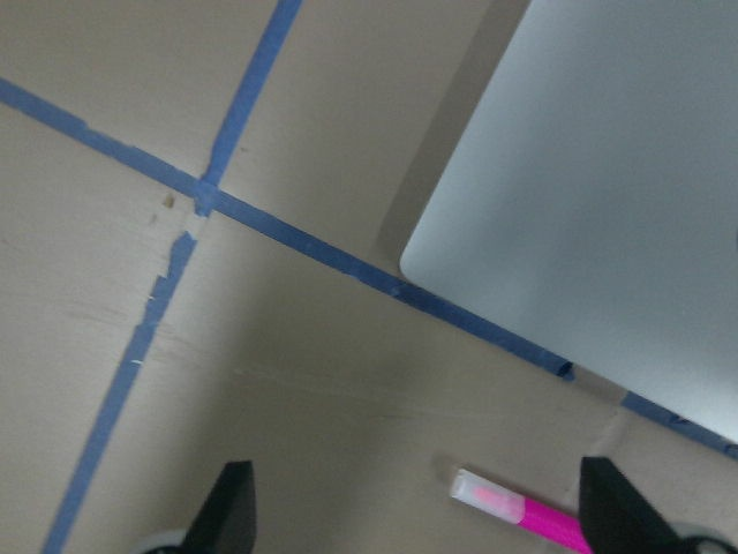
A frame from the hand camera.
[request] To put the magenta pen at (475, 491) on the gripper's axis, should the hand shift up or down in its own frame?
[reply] down
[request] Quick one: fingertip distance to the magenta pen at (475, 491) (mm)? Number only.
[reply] 133
